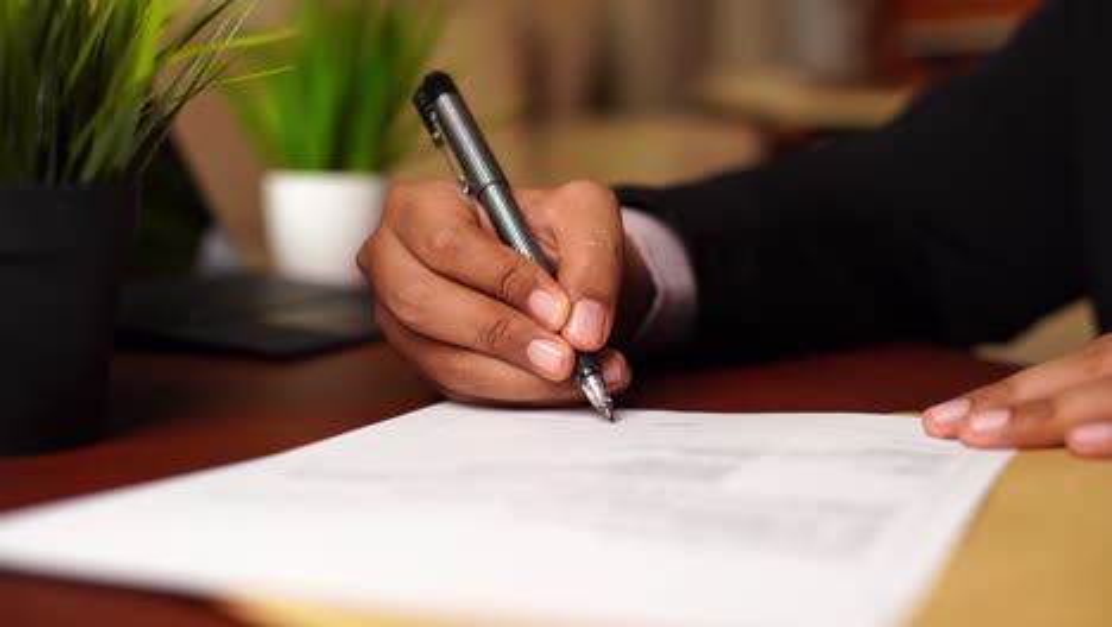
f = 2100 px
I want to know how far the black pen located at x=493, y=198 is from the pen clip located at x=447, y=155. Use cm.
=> Estimated: 4.4 cm.
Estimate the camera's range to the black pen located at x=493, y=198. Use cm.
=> Close to 74.7 cm.
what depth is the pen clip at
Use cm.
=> Its depth is about 78.3 cm.
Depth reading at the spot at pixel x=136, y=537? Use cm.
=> Depth: 55.7 cm.
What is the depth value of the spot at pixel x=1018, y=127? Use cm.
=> I'd say 95.8 cm.
